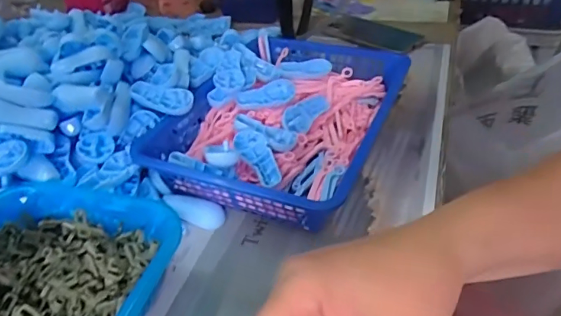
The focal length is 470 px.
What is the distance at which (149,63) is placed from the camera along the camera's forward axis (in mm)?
522

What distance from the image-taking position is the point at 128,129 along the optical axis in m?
0.49

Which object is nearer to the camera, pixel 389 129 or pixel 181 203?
pixel 181 203

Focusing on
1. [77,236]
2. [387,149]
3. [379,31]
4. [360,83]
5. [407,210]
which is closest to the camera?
[77,236]

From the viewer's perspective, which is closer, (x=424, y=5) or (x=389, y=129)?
(x=389, y=129)

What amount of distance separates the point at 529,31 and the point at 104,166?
4.497ft

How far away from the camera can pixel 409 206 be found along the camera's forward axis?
45.6 cm

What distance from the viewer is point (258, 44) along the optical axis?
629 millimetres

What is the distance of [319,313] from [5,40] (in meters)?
0.57

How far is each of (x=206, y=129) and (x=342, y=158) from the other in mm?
160

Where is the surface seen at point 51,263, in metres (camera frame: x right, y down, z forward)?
(-0.182, 0.084, 0.370)

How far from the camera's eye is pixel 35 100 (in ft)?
1.43

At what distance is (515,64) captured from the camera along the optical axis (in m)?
1.21

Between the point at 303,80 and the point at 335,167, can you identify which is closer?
the point at 335,167

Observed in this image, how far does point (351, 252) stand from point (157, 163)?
0.26 m

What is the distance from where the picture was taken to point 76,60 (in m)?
0.49

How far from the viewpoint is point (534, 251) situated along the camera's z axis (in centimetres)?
26.2

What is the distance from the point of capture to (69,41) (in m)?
0.49

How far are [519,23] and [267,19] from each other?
908 mm

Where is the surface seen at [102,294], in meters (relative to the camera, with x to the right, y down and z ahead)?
(-0.140, 0.107, 0.365)

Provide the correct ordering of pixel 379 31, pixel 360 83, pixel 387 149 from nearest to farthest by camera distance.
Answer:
pixel 387 149 → pixel 360 83 → pixel 379 31

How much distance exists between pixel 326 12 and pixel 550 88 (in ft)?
1.58

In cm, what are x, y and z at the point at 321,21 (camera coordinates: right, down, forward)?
(7.5, -25.5, 86.9)
